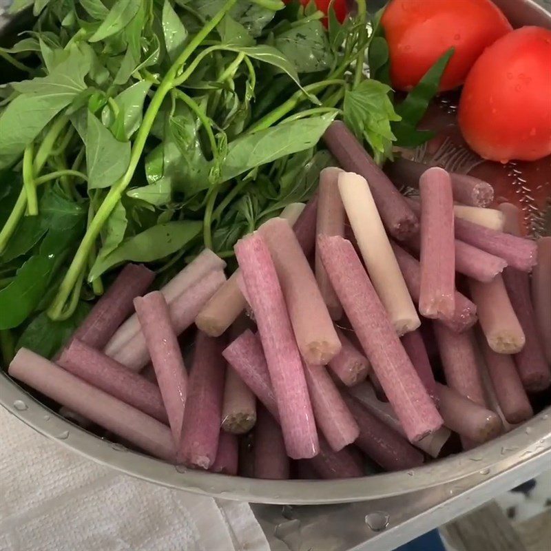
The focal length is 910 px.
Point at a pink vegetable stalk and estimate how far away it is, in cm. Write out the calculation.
Location: (278, 347)
Endpoints: (249, 235), (307, 456)
Size in the image = √((307 - 249)² + (456 - 235)²) = 228 px
Actual size ≈ 9.3 cm
Depth = focal length × actual size / size in the image = 910 × 9.3 / 228 = 37.1 cm
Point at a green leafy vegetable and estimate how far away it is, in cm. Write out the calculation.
Location: (149, 245)
Endpoints: (89, 273), (201, 224)
Size in the image = √((201 - 89)² + (273 - 224)²) = 122 px
Actual size ≈ 5.6 cm
Depth = focal length × actual size / size in the image = 910 × 5.6 / 122 = 41.8 cm
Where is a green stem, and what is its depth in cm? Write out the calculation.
Location: (292, 104)
Endpoints: (247, 132), (341, 79)
Size in the image = √((341 - 247)² + (132 - 79)²) = 108 px
Actual size ≈ 5.1 cm
Depth = focal length × actual size / size in the image = 910 × 5.1 / 108 = 43.0 cm
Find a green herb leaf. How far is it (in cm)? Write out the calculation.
Location: (273, 144)
Endpoints: (222, 165), (334, 117)
Size in the image = √((334 - 222)² + (165 - 117)²) = 122 px
Actual size ≈ 5.6 cm
Depth = focal length × actual size / size in the image = 910 × 5.6 / 122 = 41.8 cm
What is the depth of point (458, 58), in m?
0.500
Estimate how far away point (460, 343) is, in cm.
39.3
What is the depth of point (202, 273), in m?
0.417
